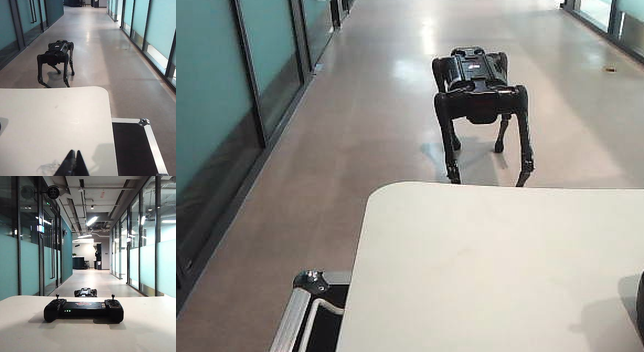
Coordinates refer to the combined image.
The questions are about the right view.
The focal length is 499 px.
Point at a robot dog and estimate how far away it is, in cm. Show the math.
Location: (479, 88)
Endpoints: (439, 121), (527, 113)
Apparent size = √((527 − 439)² + (121 − 113)²) = 88 px
Actual size ≈ 31.0 cm
Distance = focal length × actual size ÷ apparent size = 499 × 31.0 ÷ 88 = 175.8 cm
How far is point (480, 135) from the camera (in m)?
2.594
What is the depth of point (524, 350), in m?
0.385
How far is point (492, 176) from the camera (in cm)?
219.1
